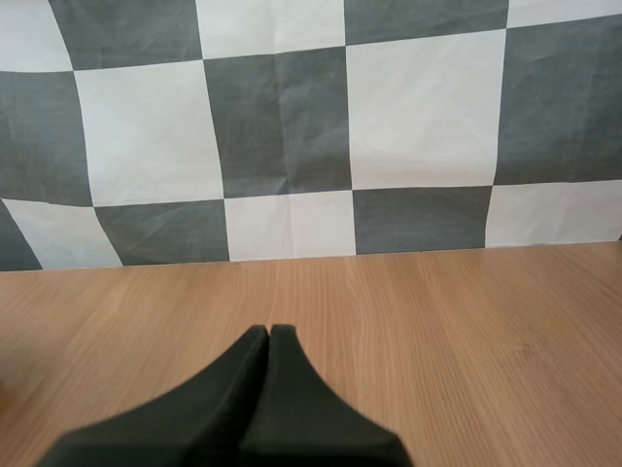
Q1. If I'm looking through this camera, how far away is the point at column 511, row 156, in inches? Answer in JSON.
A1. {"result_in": 15.9}

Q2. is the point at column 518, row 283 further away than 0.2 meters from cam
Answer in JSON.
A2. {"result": true}

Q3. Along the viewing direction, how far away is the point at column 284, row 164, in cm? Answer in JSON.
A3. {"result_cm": 44.4}

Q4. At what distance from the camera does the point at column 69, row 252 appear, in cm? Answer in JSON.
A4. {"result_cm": 51.2}

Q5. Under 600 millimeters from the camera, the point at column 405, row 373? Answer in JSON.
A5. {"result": true}

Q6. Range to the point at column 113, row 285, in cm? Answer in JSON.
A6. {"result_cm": 44.0}

